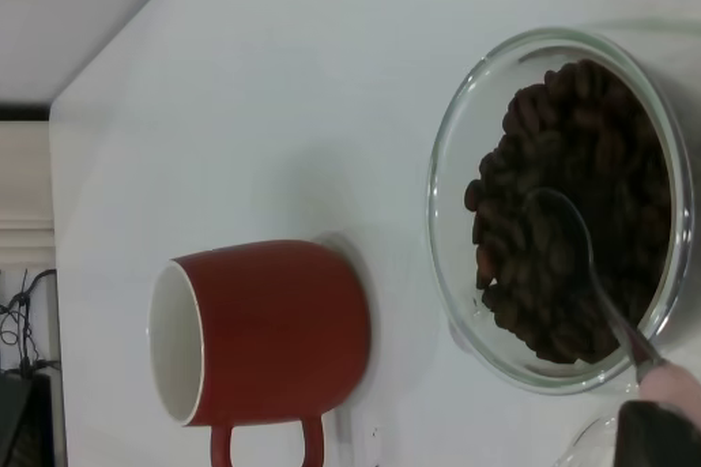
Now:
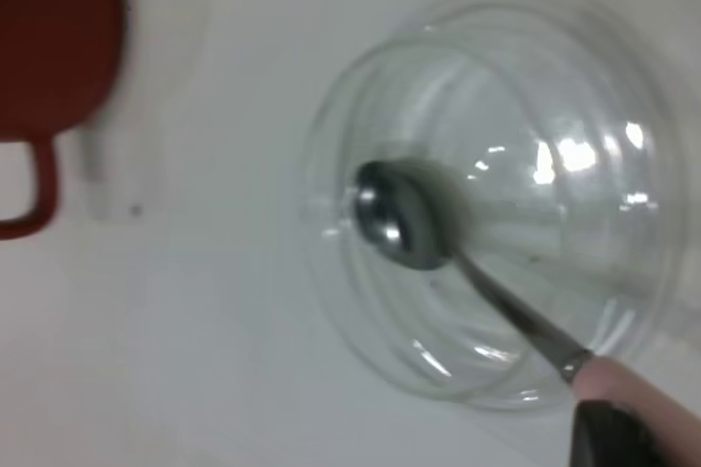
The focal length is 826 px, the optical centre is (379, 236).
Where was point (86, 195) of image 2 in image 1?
[337, 452]
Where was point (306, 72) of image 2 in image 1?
[510, 393]
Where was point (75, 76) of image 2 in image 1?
[339, 377]
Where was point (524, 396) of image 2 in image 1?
out of view
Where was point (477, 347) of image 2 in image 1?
out of view
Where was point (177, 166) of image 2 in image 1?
[411, 442]
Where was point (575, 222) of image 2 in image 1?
out of view
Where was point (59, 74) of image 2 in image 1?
[330, 377]
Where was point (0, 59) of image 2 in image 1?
[296, 373]
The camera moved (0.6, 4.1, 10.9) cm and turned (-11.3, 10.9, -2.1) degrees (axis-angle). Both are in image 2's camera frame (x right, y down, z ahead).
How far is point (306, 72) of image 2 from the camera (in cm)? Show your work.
In image 1: (510, 393)
Lens distortion: small
Corrected for the turn = (510, 393) rotated by (11.3, -10.9, 2.1) degrees = (348, 229)
Disparity in y = 229 - 72 = 157 px
Pixels from centre = 229 - 236 = -7 px
Depth = (focal length * move down - pixels from centre * move ahead) / disparity = (826 * 4.1 - (-7) * 10.9) / 157 = (3386.6 - (-76.3)) / 157 = 3462.9 / 157 = 22.1 cm
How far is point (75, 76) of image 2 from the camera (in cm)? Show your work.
In image 1: (339, 377)
Lens distortion: small
Corrected for the turn = (339, 377) rotated by (11.3, -10.9, 2.1) degrees = (177, 209)
Disparity in y = 209 - 76 = 133 px
Pixels from centre = 209 - 236 = -27 px
Depth = (focal length * move down - pixels from centre * move ahead) / disparity = (826 * 4.1 - (-27) * 10.9) / 133 = (3386.6 - (-294.3)) / 133 = 3680.9 / 133 = 27.7 cm
